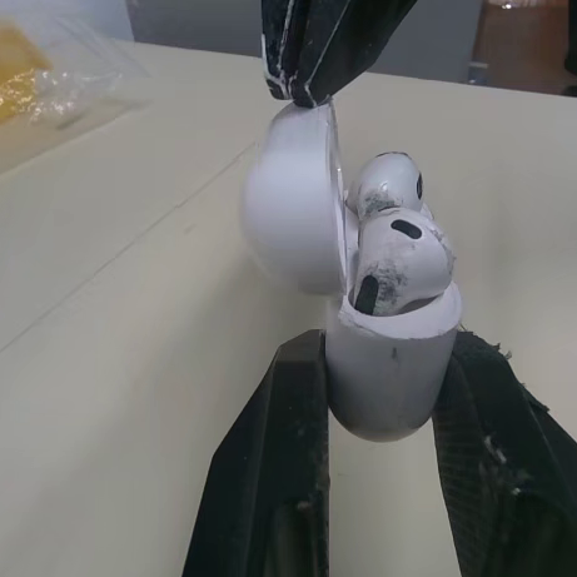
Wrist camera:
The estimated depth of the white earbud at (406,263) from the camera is 65mm.
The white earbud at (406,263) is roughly 13mm across.
